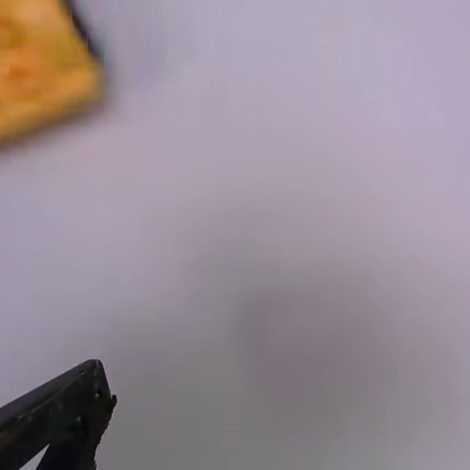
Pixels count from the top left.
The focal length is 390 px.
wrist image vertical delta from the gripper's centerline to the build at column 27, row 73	6.8 cm up.
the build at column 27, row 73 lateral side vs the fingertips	Left.
